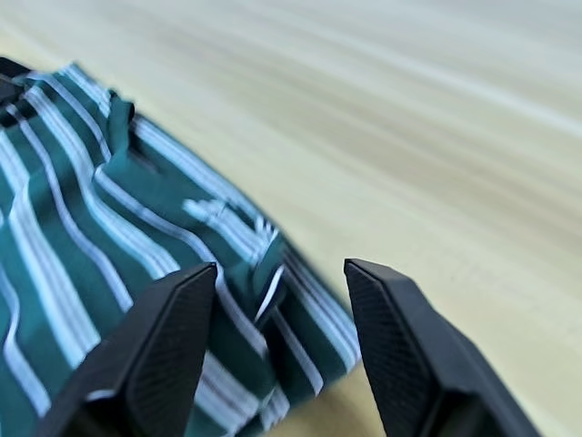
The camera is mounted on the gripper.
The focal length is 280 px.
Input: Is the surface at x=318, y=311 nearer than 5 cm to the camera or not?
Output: Nope.
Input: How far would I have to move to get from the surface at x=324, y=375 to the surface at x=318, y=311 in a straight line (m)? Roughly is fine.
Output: 0.02 m or so.
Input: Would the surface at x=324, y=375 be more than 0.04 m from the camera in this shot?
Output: Yep.
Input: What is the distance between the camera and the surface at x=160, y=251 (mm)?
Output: I'd say 134 mm.
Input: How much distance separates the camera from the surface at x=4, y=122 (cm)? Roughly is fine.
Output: Depth: 20 cm.
